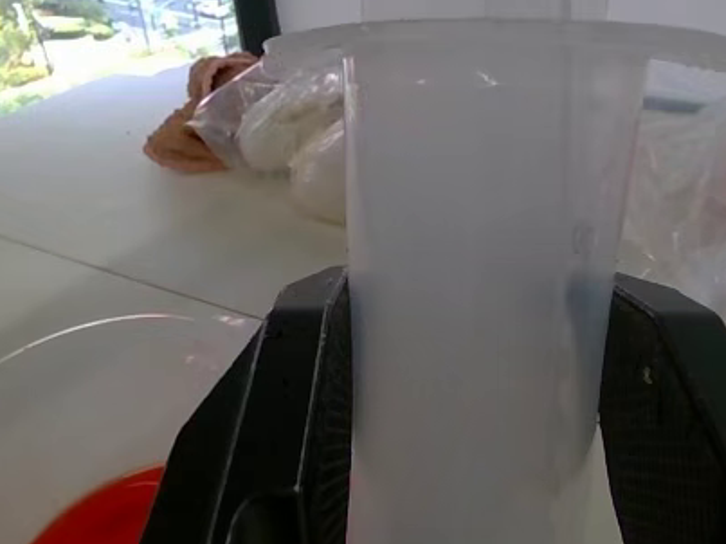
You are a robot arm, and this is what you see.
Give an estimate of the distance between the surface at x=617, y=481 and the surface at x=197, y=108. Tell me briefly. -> Roughly 470mm in a straight line.
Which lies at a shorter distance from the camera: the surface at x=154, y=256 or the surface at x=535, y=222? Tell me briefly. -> Should be the surface at x=535, y=222.
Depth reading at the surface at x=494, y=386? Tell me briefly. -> About 86mm.
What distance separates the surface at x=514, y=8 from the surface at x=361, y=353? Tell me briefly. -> The distance is about 45mm.
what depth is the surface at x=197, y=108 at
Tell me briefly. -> Looks like 504mm.
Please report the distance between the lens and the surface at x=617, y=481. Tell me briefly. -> 79mm.
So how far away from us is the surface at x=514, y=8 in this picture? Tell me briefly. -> I'd estimate 82mm.
